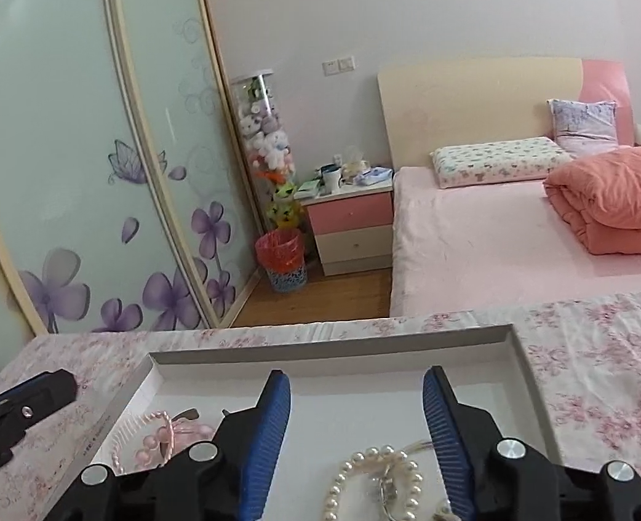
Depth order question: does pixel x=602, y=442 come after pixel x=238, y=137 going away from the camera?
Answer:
No
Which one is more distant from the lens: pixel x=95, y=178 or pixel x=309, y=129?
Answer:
Pixel x=309, y=129
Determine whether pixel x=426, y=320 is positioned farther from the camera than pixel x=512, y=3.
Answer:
No
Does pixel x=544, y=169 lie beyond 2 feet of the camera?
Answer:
Yes
